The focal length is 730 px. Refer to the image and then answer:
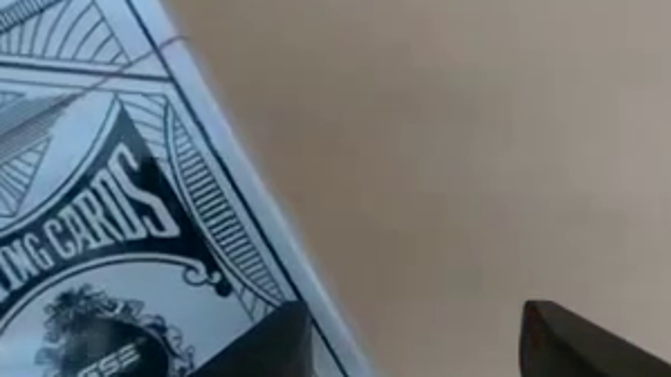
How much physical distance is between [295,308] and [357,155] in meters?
0.027

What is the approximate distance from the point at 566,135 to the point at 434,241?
0.028 metres

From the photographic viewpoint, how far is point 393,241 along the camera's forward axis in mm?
119

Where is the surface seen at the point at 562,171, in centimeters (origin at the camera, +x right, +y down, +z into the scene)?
(3.7, -0.3, 12.0)

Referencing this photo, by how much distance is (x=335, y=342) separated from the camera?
0.122m

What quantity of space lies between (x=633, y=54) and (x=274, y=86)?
0.058 metres

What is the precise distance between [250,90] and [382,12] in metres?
0.024

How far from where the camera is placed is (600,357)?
0.082 m

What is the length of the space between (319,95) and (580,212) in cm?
4.8

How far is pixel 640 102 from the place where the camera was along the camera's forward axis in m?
0.119

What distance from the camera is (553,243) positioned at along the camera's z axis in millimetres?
122

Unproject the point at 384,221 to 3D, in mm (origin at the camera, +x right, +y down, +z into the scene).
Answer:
(8, 5, 118)

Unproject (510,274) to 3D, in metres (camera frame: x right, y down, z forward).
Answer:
(0.030, 0.015, 0.122)

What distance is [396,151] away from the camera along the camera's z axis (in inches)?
4.58

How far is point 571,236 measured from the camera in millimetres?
122

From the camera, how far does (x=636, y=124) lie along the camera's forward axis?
0.119 metres

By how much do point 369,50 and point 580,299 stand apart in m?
0.056

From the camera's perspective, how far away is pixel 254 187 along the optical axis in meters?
0.115
